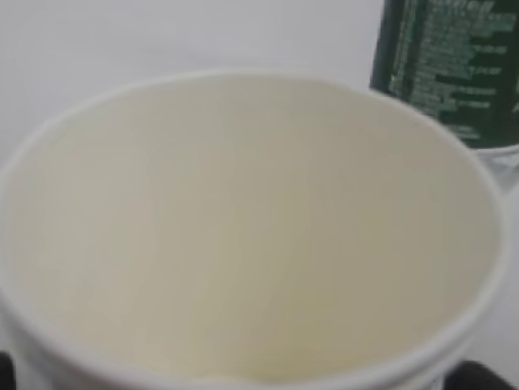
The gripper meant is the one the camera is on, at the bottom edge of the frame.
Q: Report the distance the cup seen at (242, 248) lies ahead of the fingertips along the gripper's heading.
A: About 22 millimeters.
